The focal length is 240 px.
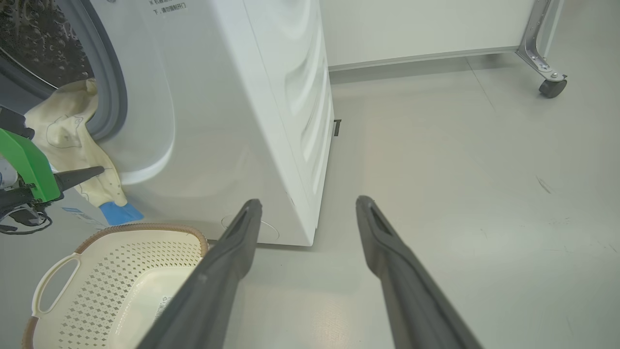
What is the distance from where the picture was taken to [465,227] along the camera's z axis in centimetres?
46.0

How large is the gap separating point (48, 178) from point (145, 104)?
0.14 m

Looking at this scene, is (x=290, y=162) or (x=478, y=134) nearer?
(x=290, y=162)

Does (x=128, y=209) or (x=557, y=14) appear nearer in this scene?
(x=128, y=209)

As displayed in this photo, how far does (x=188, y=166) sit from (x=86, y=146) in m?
0.16

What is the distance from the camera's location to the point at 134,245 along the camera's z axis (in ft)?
1.56

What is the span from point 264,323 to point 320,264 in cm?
14.0

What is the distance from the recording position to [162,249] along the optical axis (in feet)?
1.58

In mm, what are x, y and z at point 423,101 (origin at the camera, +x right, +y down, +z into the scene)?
(358, -227, 747)

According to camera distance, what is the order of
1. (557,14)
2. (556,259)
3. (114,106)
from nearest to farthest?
(114,106) < (556,259) < (557,14)

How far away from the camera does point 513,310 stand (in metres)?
0.36

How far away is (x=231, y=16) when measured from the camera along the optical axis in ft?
0.64

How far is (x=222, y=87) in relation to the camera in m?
0.22

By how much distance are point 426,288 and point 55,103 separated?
53.9 centimetres

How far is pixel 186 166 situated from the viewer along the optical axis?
327 mm

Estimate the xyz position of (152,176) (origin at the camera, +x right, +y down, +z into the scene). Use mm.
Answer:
(-237, 3, 362)

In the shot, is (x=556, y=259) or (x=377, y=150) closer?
(x=556, y=259)

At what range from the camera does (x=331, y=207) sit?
21.50 inches

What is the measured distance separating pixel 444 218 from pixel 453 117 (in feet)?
1.14

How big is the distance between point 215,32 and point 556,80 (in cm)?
88.2

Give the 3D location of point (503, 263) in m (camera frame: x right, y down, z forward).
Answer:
(0.337, 0.154, 0.404)

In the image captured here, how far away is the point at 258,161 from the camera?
0.968 ft

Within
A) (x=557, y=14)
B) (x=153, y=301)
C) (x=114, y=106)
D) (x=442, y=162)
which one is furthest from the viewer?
(x=557, y=14)
